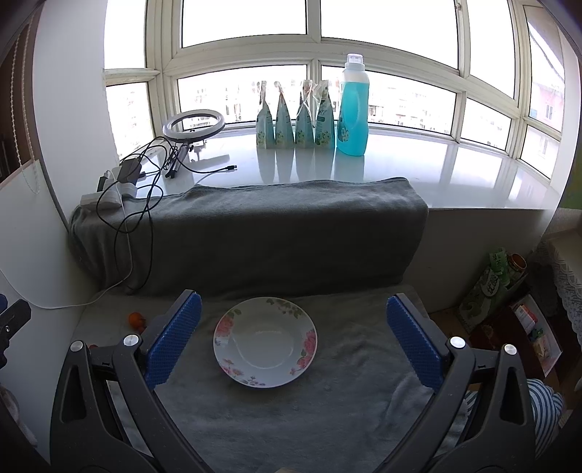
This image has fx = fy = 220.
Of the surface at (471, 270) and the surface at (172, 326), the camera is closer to the surface at (172, 326).
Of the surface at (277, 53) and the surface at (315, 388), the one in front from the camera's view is the surface at (315, 388).
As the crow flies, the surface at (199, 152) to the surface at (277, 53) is 23 in.
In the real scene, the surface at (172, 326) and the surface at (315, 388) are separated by 12 in, point to point.
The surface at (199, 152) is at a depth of 26 in.
